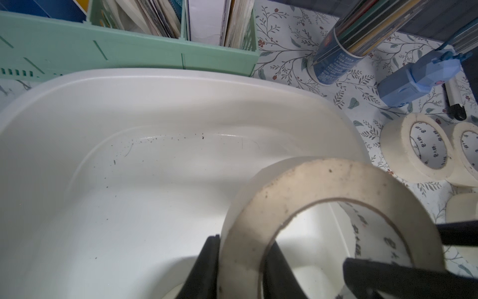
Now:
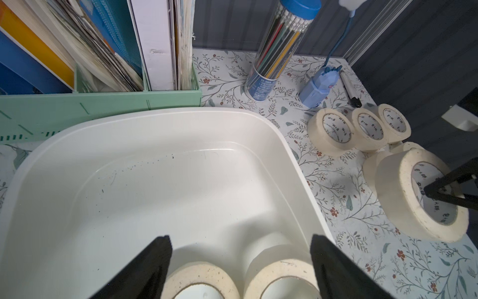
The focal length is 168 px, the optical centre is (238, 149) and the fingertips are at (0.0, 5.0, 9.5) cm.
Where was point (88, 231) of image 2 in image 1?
[92, 206]
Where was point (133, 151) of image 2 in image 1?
[157, 120]
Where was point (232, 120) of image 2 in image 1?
[291, 104]
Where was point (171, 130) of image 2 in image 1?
[207, 103]
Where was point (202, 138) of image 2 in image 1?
[244, 120]
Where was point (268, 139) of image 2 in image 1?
[335, 141]
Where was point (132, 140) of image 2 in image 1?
[155, 107]
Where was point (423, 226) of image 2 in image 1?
out of view
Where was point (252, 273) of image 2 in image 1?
out of view
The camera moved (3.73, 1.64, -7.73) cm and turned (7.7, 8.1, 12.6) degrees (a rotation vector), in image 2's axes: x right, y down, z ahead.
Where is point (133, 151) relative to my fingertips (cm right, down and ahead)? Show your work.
Same point in image 1: (157, 120)
Lens distortion: small, but non-square pixels can throw off triangulation
Depth by eye ≈ 26.5 cm
Right of the camera = (x − centre x) × depth / focal length = (133 − 238) × 26.5 / 168 = -16.6 cm
Down from the camera = (y − centre y) × depth / focal length = (151 − 149) × 26.5 / 168 = 0.3 cm
Offset = (right, down, depth) − fingertips = (-16.6, 0.3, 26.5) − (0.0, 5.0, 9.5) = (-16.6, -4.7, 17.0) cm
Between the fingers? no
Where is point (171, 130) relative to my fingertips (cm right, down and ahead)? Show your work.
Same point in image 1: (207, 103)
Lens distortion: small
Without the rotation = (207, 103) rotated by (-7.7, -8.1, -12.6) degrees = (176, 136)
Disparity in y = 136 − 130 = 6 px, too small to triangulate
Depth by eye ≈ 26.5 cm
Right of the camera ≈ -10.6 cm
Down from the camera ≈ -2.7 cm
Offset = (right, down, depth) − fingertips = (-10.6, -2.7, 26.5) − (0.0, 5.0, 9.5) = (-10.6, -7.7, 17.0) cm
Between the fingers? no
